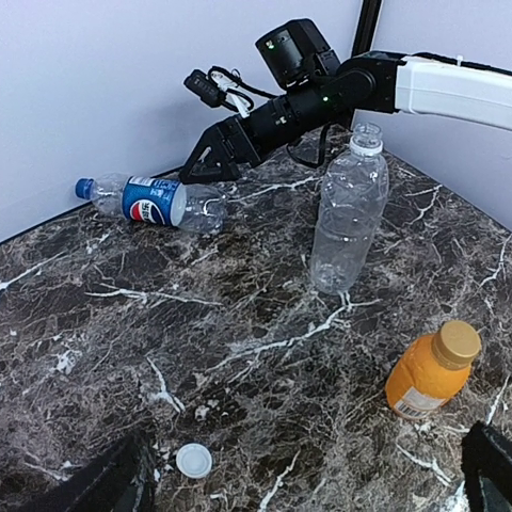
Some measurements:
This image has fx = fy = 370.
From the jaws, the Pepsi bottle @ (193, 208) is off to the left as seen in the photo.
The gripper lines up with the dotted blue label by moving to the left.
